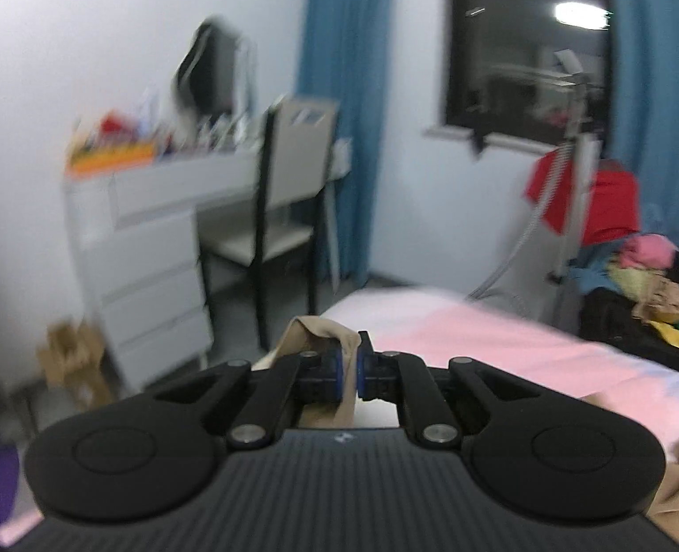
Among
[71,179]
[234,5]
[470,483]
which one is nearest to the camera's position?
[470,483]

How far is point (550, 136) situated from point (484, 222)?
49.0cm

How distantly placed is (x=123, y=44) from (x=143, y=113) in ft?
1.10

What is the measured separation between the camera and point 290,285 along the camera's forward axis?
162.1 cm

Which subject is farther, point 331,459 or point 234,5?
point 234,5

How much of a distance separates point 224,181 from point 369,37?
39.76 inches

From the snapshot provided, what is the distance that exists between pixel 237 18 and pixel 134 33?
19.90 inches

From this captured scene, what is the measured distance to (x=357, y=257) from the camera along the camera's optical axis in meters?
1.72

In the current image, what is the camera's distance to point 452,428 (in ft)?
0.19

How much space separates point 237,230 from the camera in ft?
3.78

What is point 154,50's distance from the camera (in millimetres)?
849

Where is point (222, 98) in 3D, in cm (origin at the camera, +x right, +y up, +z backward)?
(-50.7, 75.8, -120.2)

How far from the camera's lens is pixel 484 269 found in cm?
140.9

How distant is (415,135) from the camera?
1.40m

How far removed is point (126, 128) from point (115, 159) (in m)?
0.16

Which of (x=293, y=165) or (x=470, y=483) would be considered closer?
(x=470, y=483)

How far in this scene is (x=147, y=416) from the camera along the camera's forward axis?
0.189 feet

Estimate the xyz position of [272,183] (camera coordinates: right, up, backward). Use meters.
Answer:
(-0.213, 0.291, -0.994)

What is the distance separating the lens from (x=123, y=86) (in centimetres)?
82.3

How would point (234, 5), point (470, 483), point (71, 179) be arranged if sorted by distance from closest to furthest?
point (470, 483), point (71, 179), point (234, 5)

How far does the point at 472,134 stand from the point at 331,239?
850 mm

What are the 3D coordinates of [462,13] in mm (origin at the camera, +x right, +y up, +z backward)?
(576, 1231, -1095)
